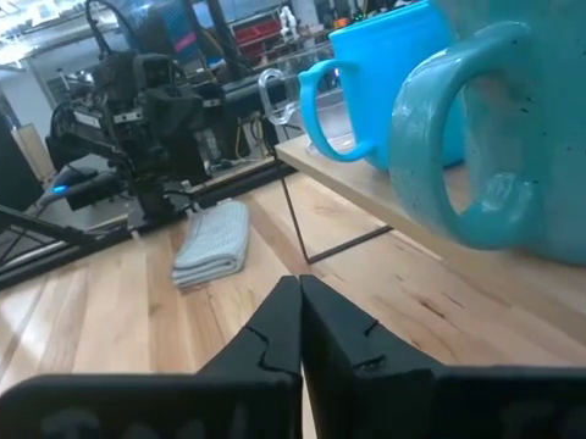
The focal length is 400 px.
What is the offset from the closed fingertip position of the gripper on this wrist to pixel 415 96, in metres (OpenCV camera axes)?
(0.036, -0.056, 0.014)

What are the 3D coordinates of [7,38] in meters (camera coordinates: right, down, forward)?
(-2.719, -1.733, 3.531)

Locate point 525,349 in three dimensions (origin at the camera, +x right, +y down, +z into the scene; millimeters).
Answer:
(164, 92, 295)

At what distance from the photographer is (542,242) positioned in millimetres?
141

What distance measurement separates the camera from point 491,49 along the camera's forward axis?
116mm

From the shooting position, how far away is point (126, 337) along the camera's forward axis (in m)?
0.437

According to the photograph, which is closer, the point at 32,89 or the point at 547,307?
the point at 547,307

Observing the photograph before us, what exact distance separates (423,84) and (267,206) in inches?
22.07

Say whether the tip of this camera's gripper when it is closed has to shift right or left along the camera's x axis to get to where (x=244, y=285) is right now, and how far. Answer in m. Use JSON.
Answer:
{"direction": "left", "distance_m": 0.059}

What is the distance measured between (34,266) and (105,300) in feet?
0.873

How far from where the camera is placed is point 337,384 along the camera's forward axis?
0.070m

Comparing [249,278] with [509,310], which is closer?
[509,310]

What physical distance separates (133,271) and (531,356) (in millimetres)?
507

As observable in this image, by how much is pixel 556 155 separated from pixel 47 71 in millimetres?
4553

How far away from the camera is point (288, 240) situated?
0.544 m

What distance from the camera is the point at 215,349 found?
38.0 cm

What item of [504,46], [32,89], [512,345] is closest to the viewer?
[504,46]

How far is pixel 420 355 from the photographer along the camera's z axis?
0.065 meters

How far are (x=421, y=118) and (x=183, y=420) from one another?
107 mm

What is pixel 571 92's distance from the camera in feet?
0.371

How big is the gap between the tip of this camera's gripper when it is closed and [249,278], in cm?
37.8

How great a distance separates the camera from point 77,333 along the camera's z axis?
18.51 inches

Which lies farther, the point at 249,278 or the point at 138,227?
the point at 138,227

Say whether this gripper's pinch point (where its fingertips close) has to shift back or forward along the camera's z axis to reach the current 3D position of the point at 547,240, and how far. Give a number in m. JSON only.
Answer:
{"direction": "forward", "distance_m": 0.030}

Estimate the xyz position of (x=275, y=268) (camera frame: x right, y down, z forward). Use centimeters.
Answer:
(-2.3, 6.0, 48.6)

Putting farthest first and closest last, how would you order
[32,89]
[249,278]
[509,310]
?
[32,89] → [249,278] → [509,310]

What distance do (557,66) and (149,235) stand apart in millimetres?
692
